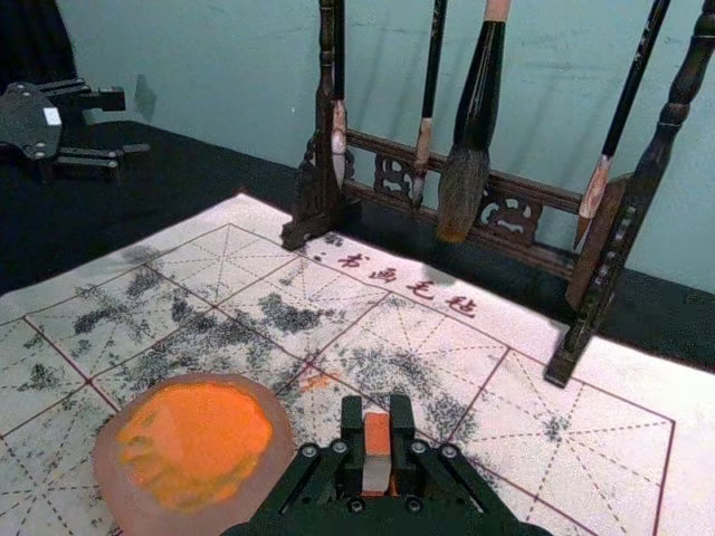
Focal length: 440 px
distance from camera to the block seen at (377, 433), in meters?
0.154
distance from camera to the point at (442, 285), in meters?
0.364
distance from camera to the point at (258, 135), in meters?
0.604
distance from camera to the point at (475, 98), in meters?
0.264
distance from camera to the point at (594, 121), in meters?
0.364
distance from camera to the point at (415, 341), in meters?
0.311
